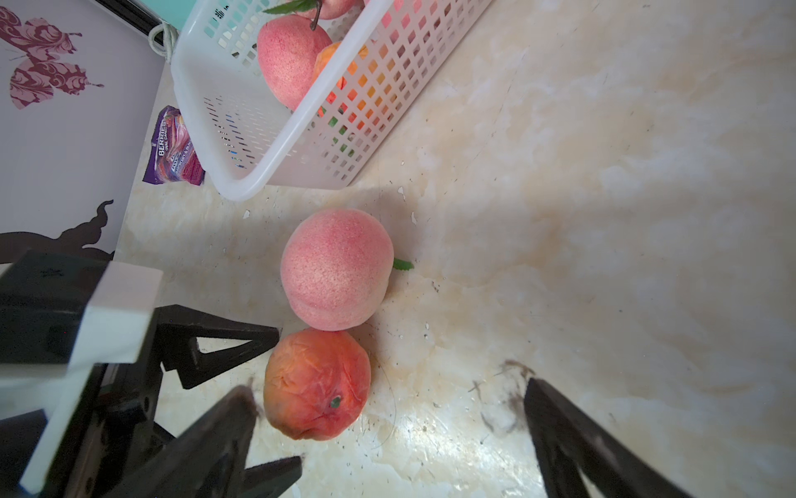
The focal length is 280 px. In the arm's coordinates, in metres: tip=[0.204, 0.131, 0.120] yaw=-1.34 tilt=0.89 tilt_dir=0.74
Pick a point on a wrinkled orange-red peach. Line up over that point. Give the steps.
Wrinkled orange-red peach: pixel (316, 384)
Going straight down, the gripper lands at: (477, 365)
Gap right in the picture ~ -0.086 m
Gap up in the picture ~ -0.011 m
Picture right, in the arm's axes = (cos(yaw), sin(yaw)) = (cos(-1.34), sin(-1.34)) = (0.229, -0.973)
Picture up, in the arm's axes = (-sin(yaw), cos(yaw)) = (0.973, 0.229)
Move = gap right * picture right + gap up * picture up = -0.086 * (0.229, -0.973) + (-0.011) * (0.973, 0.229) = (-0.030, 0.081) m
Target = tip + move = (0.204, 0.131) + (-0.030, 0.081) = (0.174, 0.212) m
Length of the move = sqrt((-0.030)**2 + 0.081**2) = 0.086 m
Already lined up (within 0.02 m)? 0.086 >= 0.02, so no
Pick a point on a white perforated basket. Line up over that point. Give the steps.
White perforated basket: pixel (215, 129)
Going straight down, the gripper lands at: (477, 365)
Gap right in the picture ~ -0.179 m
Gap up in the picture ~ 0.171 m
Picture right, in the arm's axes = (cos(yaw), sin(yaw)) = (cos(-1.34), sin(-1.34)) = (0.229, -0.973)
Picture up, in the arm's axes = (-sin(yaw), cos(yaw)) = (0.973, 0.229)
Move = gap right * picture right + gap up * picture up = -0.179 * (0.229, -0.973) + 0.171 * (0.973, 0.229) = (0.125, 0.213) m
Target = tip + move = (0.204, 0.131) + (0.125, 0.213) = (0.329, 0.344) m
Length of the move = sqrt(0.125**2 + 0.213**2) = 0.247 m
Already lined up (within 0.02 m)? 0.247 >= 0.02, so no
